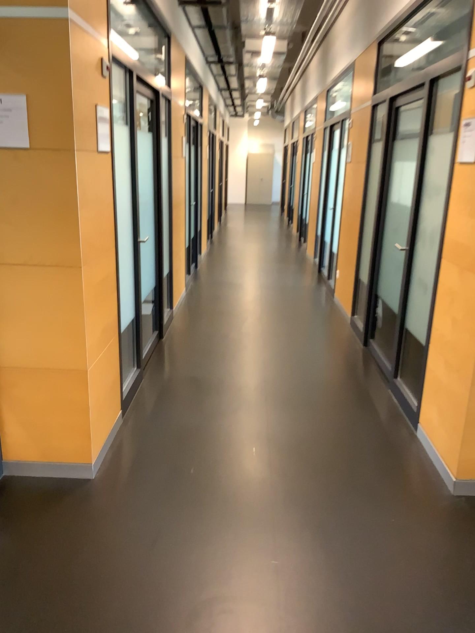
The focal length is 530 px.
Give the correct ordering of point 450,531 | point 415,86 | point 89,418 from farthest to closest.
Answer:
point 415,86 > point 89,418 > point 450,531

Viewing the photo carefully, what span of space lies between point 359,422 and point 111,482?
1553 mm

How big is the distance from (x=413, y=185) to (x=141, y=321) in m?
2.05

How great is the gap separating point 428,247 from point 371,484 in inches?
53.1

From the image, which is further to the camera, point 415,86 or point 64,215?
point 415,86

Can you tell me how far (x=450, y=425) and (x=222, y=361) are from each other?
1.90 metres

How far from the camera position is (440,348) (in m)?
2.83

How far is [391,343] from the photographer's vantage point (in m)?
3.69

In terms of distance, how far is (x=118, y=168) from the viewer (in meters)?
3.27

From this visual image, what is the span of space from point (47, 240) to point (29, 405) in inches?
32.6

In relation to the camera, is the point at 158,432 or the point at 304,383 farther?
the point at 304,383

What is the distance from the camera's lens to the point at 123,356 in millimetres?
3527

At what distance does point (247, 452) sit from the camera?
2932mm

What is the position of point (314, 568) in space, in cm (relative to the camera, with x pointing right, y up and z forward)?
(31, -103, 210)

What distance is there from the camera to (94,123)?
2428 millimetres

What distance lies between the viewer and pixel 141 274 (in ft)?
12.2

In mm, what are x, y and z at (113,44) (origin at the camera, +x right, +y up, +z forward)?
(-680, 1469, 2922)

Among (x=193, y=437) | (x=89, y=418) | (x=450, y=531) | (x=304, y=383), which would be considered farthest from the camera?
(x=304, y=383)

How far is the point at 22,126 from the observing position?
2.22m

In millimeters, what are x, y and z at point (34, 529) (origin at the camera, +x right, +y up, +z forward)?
(-866, -942, 2262)

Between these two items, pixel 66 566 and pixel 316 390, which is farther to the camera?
pixel 316 390

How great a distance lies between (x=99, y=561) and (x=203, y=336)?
2.68 meters

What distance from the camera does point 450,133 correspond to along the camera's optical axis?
2.86m
